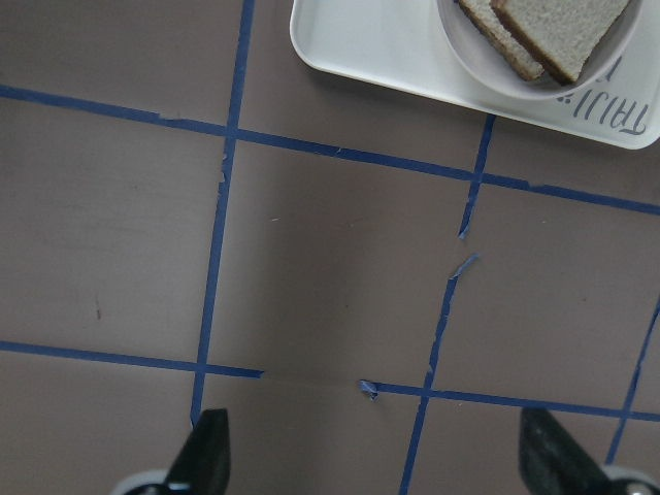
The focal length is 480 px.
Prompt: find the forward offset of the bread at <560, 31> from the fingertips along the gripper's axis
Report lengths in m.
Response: Looks like 0.28 m.

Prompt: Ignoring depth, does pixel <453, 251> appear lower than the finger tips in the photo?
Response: No.

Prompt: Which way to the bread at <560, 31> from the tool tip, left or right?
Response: Hmm, right.

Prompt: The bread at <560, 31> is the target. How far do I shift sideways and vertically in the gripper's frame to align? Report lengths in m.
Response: You'd move 0.18 m right and 0.22 m up.

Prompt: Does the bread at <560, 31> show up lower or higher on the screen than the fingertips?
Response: In the frame, the bread at <560, 31> appears higher than the fingertips.

